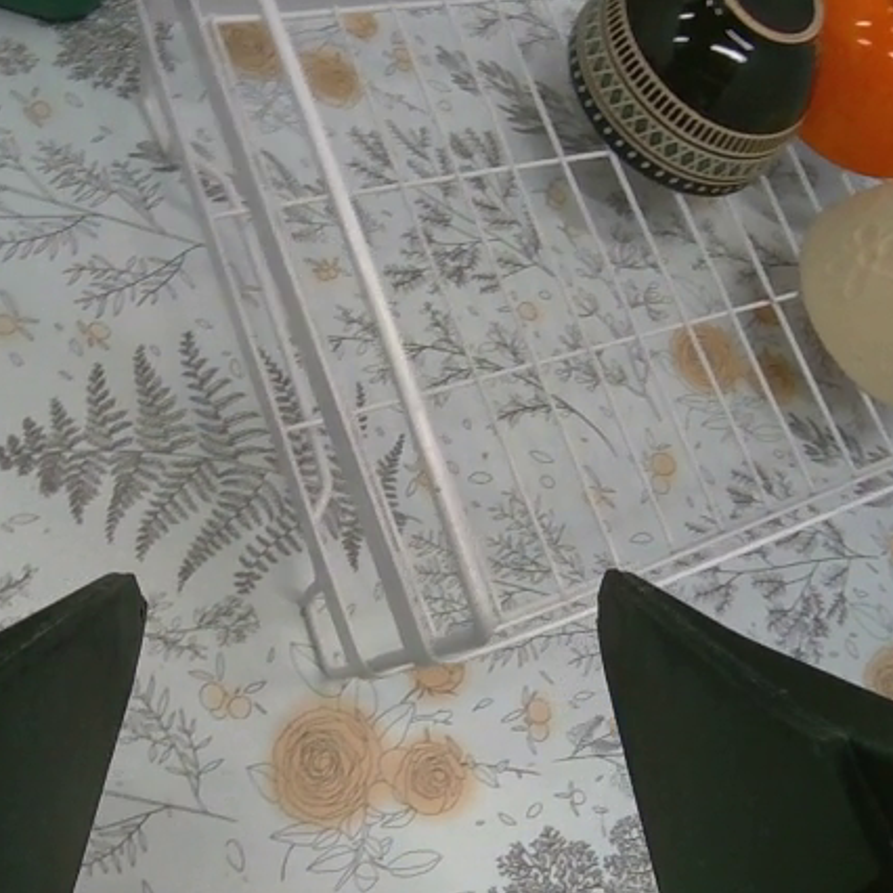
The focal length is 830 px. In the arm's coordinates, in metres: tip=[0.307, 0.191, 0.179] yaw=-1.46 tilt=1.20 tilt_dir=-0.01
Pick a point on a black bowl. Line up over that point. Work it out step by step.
Black bowl: at (690, 63)
Going straight down, the gripper lands at: (246, 670)
Offset right in the picture ≈ 0.152 m
Offset up in the picture ≈ 0.232 m
Picture right, in the arm's axes = (cos(yaw), sin(yaw)) = (cos(-1.46), sin(-1.46)) = (0.111, -0.994)
Picture up, in the arm's axes = (-sin(yaw), cos(yaw)) = (0.994, 0.111)
Move = offset right * picture right + offset up * picture up = 0.152 * (0.111, -0.994) + 0.232 * (0.994, 0.111) = (0.247, -0.125) m
Target = tip + move = (0.307, 0.191) + (0.247, -0.125) = (0.554, 0.066) m
Length of the move = sqrt(0.247^2 + (-0.125)^2) = 0.277 m
Lined up before the move (within 0.02 m)? 0.277 >= 0.02, so no
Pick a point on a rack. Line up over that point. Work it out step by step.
Rack: at (539, 372)
Going straight down, the gripper lands at: (246, 670)
Offset right in the picture ≈ 0.123 m
Offset up in the picture ≈ 0.133 m
Picture right, in the arm's axes = (cos(yaw), sin(yaw)) = (cos(-1.46), sin(-1.46)) = (0.111, -0.994)
Picture up, in the arm's axes = (-sin(yaw), cos(yaw)) = (0.994, 0.111)
Move = offset right * picture right + offset up * picture up = 0.123 * (0.111, -0.994) + 0.133 * (0.994, 0.111) = (0.146, -0.107) m
Target = tip + move = (0.307, 0.191) + (0.146, -0.107) = (0.453, 0.084) m
Length of the move = sqrt(0.146^2 + (-0.107)^2) = 0.181 m
Lined up before the move (within 0.02 m)? 0.181 >= 0.02, so no
